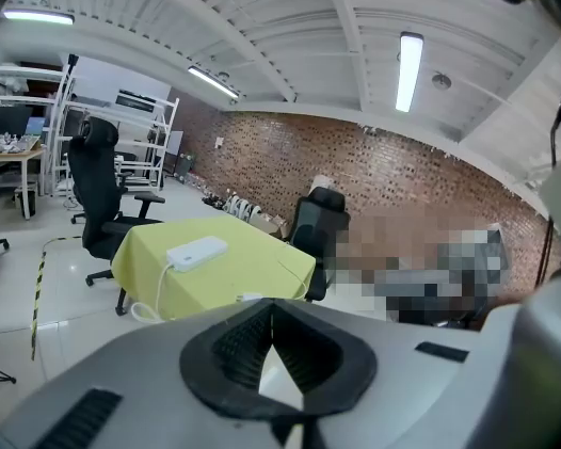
Q1. How much greater is the camera distance to pixel x=336, y=144 than to pixel x=353, y=300? Answer in a sentence.
A1. The difference in camera distance, pixel x=336, y=144 minus pixel x=353, y=300, is 2.3 feet.

Q2. Which is closest to the camera between pixel x=297, y=291 and pixel x=348, y=308? Answer in a sentence.
A2. When pixel x=297, y=291 and pixel x=348, y=308 are compared by distance to the camera, the closer is pixel x=297, y=291.

Q3. Give me the range from the camera to the strip at pixel x=197, y=254. Answer in a sentence.
A3. The strip at pixel x=197, y=254 appears at a camera distance of 1.5 feet.

Q4. Compute the depth difference, pixel x=273, y=116 minus pixel x=139, y=309. Answer in a sentence.
A4. The distance from the camera to pixel x=273, y=116 exceeds that to pixel x=139, y=309 by 8.5 feet.

Q5. What's the z-distance of pixel x=191, y=132 from the camera? Tell me briefly.
A5. The distance from the camera to pixel x=191, y=132 is 14.8 feet.

